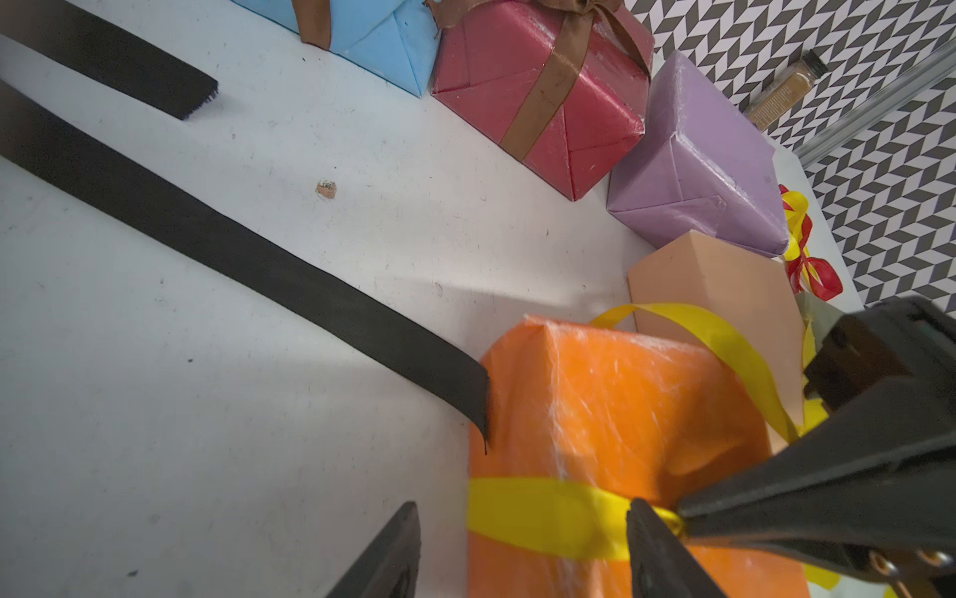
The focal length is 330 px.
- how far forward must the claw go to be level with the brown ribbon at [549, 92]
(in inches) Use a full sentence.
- For the fingertips to be even with the brown ribbon at [549, 92], the arm must advance 7.5 in.
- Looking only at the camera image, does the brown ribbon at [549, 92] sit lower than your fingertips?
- No.
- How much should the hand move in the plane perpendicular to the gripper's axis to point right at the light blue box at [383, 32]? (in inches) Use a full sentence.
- To center the light blue box at [383, 32] on the tool axis, the gripper moves 2.7 in left and 5.4 in up.
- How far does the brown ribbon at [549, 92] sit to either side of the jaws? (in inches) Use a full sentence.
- The lateral shift required before the jaws line up with the brown ribbon at [549, 92] is 1.3 in right.
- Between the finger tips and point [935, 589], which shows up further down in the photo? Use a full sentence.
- Point [935, 589] is further down in the photo.
